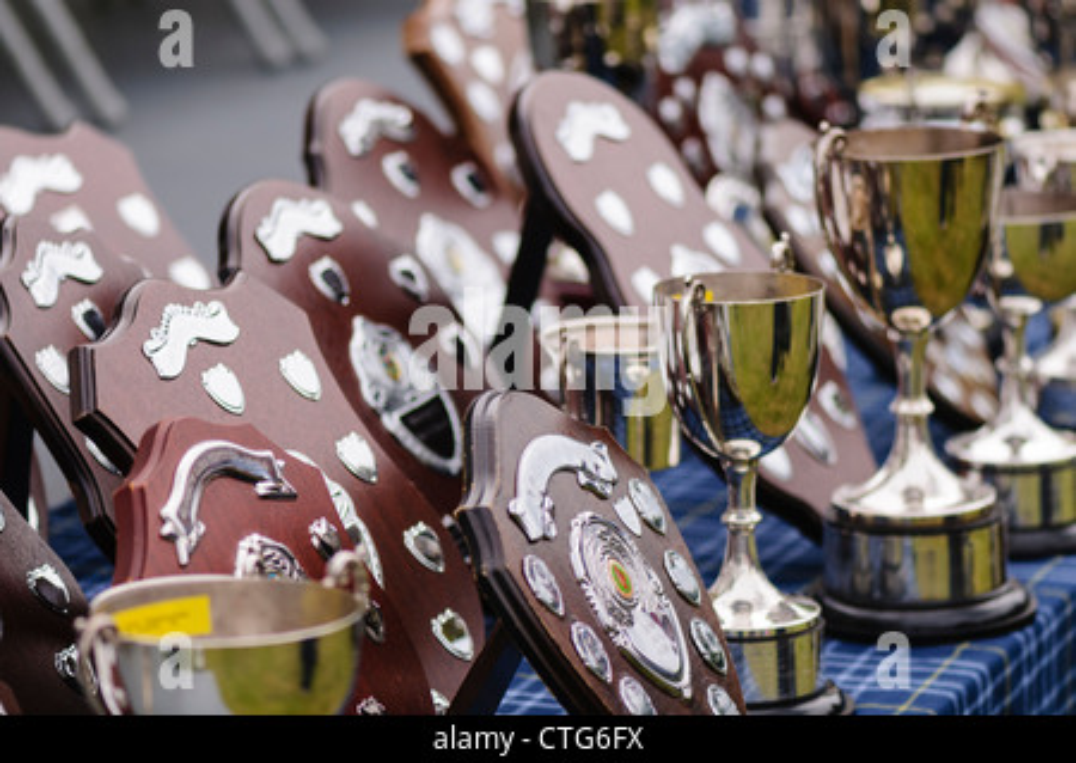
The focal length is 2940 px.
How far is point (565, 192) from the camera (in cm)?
187.0
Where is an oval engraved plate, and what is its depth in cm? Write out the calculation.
Position in the image: (630, 601)
Edge pixels: (579, 515), (687, 697)
Apparent size = sqrt((687 - 579)**2 + (697 - 515)**2) = 212 px
Actual size ~ 10.5 cm
Depth = focal length * actual size / apparent size = 2940 * 10.5 / 212 = 145.6 cm
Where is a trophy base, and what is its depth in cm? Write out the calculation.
Position in the image: (919, 575)
Edge pixels: (826, 572), (1026, 589)
Apparent size = sqrt((1026 - 826)**2 + (589 - 572)**2) = 201 px
Actual size ~ 12.5 cm
Depth = focal length * actual size / apparent size = 2940 * 12.5 / 201 = 182.8 cm
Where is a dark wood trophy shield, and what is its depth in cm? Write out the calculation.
Position in the image: (663, 240)
Edge pixels: (529, 87), (845, 479)
Apparent size = sqrt((845 - 529)**2 + (479 - 87)**2) = 504 px
Actual size ~ 33.1 cm
Depth = focal length * actual size / apparent size = 2940 * 33.1 / 504 = 193.1 cm
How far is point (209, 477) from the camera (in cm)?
142.0
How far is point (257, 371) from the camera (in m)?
1.610
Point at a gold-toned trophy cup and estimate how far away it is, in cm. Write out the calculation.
Position in the image: (912, 288)
Edge pixels: (907, 130), (921, 637)
Apparent size = sqrt((921 - 907)**2 + (637 - 130)**2) = 507 px
Actual size ~ 31.4 cm
Depth = focal length * actual size / apparent size = 2940 * 31.4 / 507 = 182.1 cm
